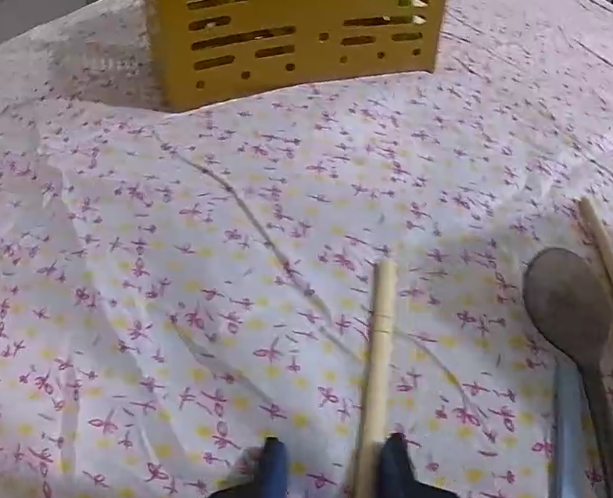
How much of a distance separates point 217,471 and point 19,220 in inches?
5.18

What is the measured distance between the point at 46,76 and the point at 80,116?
0.227 ft

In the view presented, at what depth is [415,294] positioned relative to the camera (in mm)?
153

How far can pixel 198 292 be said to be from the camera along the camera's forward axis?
0.496ft

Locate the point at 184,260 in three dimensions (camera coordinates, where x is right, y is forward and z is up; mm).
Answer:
(-41, 159, -3)

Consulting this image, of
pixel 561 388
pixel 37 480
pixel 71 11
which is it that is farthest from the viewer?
pixel 71 11

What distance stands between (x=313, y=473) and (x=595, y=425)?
8.8 centimetres

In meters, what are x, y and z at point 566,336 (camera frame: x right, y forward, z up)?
(0.085, 0.140, -0.026)

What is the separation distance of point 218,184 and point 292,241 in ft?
0.137

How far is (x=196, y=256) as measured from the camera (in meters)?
0.161

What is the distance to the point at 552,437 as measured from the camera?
0.397 feet

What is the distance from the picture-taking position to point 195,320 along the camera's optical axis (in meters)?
0.144

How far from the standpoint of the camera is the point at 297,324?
0.475 feet

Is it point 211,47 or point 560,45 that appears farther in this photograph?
point 560,45

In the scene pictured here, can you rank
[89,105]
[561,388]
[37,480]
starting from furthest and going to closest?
[89,105]
[561,388]
[37,480]

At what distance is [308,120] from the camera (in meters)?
0.215

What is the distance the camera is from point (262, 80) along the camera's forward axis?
22.9 centimetres

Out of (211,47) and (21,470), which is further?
(211,47)

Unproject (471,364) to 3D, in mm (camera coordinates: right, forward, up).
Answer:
(50, 137, -34)

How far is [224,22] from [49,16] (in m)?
1.015

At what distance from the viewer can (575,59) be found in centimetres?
29.4

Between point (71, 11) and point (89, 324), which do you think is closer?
point (89, 324)

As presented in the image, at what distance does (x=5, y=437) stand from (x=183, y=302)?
0.071 metres
